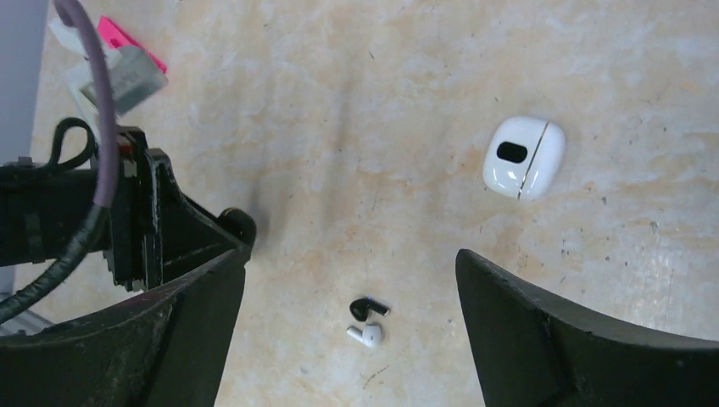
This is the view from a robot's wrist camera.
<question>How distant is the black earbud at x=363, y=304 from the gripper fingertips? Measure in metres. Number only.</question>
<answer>0.161</answer>
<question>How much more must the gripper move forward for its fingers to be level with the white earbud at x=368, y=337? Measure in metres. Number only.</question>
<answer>0.027</answer>
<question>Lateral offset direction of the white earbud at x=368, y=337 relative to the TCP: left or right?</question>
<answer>right</answer>
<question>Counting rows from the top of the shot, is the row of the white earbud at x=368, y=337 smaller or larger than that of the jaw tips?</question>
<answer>larger</answer>
